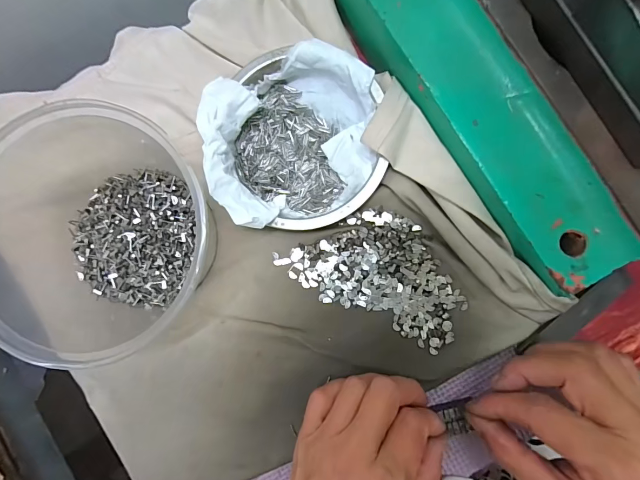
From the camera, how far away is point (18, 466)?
233 millimetres

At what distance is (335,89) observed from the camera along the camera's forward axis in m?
0.246

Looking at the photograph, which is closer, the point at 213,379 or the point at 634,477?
the point at 634,477

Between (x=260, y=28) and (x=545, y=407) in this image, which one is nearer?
(x=545, y=407)

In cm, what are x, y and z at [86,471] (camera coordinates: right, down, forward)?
(-22.7, 22.4, 32.9)

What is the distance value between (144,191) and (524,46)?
257 mm

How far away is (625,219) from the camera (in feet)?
0.599

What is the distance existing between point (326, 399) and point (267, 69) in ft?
0.734

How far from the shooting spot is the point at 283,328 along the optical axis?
0.240 m

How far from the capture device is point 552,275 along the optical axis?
0.641 feet

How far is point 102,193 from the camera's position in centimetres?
24.9

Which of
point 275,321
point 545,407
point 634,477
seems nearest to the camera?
point 634,477

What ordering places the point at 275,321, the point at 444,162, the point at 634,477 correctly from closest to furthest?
the point at 634,477
the point at 444,162
the point at 275,321

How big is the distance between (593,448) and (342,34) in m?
0.283

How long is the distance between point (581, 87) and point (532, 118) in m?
0.027

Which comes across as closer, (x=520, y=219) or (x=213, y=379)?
(x=520, y=219)

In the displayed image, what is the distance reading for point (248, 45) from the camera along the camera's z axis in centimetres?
25.4

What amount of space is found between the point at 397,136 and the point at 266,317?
0.501ft

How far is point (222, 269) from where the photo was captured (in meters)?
0.252

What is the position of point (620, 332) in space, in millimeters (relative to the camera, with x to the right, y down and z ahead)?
(216, 67, 244)

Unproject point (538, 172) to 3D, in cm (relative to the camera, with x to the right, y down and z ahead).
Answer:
(12.6, -3.9, 19.6)

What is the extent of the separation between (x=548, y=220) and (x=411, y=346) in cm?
11.7

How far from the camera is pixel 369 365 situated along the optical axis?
0.236 metres
